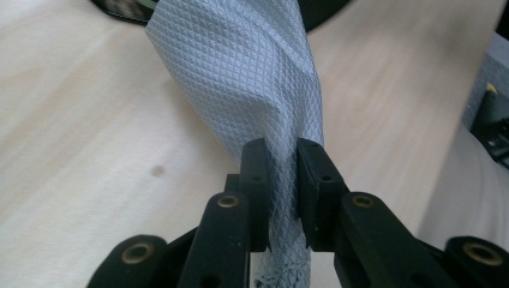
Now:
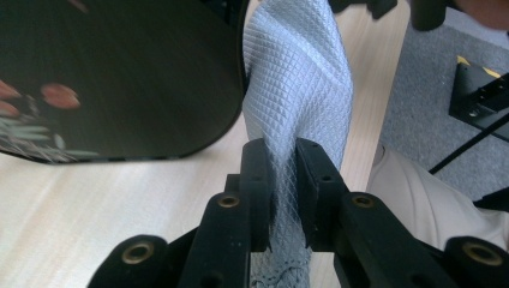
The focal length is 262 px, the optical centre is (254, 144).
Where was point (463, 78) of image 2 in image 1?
[489, 106]
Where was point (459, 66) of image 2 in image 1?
[487, 93]
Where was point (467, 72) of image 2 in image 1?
[494, 101]
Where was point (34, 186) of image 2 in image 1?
[83, 37]
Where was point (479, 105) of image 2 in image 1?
[500, 135]
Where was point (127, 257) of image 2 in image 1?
on the gripper
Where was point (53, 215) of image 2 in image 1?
[101, 74]
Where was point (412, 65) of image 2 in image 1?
hidden
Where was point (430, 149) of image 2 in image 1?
hidden
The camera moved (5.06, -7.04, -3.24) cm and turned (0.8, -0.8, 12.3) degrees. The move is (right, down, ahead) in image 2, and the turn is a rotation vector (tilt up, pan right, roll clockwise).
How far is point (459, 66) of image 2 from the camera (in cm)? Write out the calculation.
Match in image 1: (487, 93)
Lens distortion: small
Corrected for the turn = (487, 93) rotated by (-0.8, 0.8, -12.3) degrees = (477, 47)
Disparity in y = 47 - 66 = -19 px
Pixels from centre = 47 - 144 = -97 px
Depth = (focal length · move down - pixels from centre · move ahead) / disparity = (262 · (-7.04) - (-97) · (-3.24)) / (-19) = (-1844.48 - 314.28) / (-19) = -2158.76 / (-19) = 113.6 cm
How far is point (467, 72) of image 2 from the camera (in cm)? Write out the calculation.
Match in image 1: (494, 101)
Lens distortion: small
Corrected for the turn = (494, 101) rotated by (-0.8, 0.8, -12.3) degrees = (485, 53)
Disparity in y = 53 - 72 = -19 px
Pixels from centre = 53 - 144 = -91 px
Depth = (focal length · move down - pixels from centre · move ahead) / disparity = (262 · (-7.04) - (-91) · (-3.24)) / (-19) = (-1844.48 - 294.84) / (-19) = -2139.32 / (-19) = 112.6 cm
